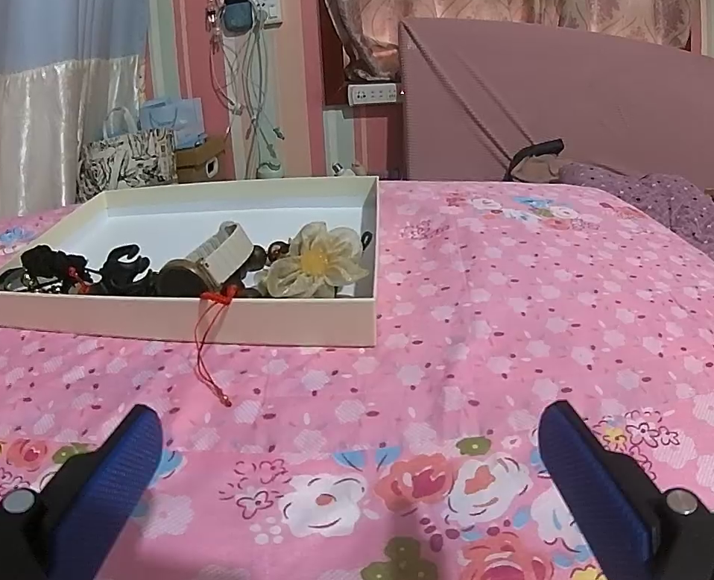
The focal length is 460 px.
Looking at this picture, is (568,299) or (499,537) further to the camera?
(568,299)

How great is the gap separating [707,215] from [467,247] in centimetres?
89.2

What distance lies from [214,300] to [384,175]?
1188 millimetres

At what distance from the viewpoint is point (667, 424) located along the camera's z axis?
0.190 metres

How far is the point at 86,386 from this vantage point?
23.8cm

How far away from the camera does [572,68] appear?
1.160 metres

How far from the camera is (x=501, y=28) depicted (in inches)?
44.56

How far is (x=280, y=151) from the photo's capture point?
1.332 metres

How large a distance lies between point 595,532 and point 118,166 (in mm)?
1062

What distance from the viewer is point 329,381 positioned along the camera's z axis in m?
0.247

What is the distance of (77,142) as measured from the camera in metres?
0.776

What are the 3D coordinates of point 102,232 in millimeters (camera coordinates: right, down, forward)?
(-281, -62, 451)

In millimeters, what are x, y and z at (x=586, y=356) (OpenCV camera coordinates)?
(135, 40, 246)

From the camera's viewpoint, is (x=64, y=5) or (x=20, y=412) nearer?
(x=20, y=412)

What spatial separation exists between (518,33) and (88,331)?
4.367 ft

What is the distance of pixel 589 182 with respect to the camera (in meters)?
0.965

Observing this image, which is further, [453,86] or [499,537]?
[453,86]

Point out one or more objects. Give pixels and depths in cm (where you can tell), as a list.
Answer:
- shallow cream box (183, 320): 27.2 cm
- pink floral bedspread (496, 341): 26.8 cm
- patterned tote bag (124, 162): 90.7 cm
- pale fabric flower (319, 259): 30.0 cm
- cream band (228, 244)
- pink headboard (608, 109): 119.2 cm
